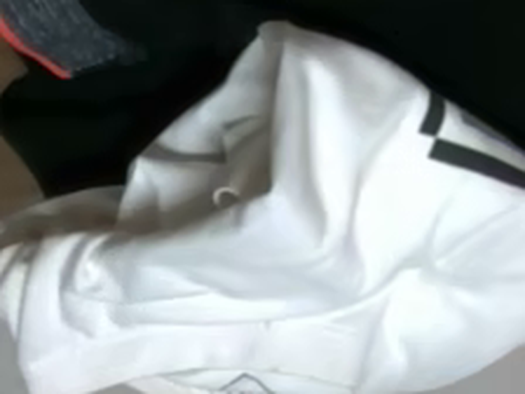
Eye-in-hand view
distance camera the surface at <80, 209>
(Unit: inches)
Approximately 10.9 inches.

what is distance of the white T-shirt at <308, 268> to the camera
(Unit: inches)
Approximately 9.1 inches.

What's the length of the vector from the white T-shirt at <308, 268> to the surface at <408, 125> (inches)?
Approximately 2.0 inches.

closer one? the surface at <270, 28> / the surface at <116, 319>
The surface at <270, 28>.

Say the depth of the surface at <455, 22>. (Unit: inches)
Approximately 9.6 inches.

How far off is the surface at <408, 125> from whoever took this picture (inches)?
Approximately 9.1 inches.

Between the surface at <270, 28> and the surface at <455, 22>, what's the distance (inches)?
Approximately 2.3 inches.

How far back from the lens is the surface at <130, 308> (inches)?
Approximately 10.2 inches.

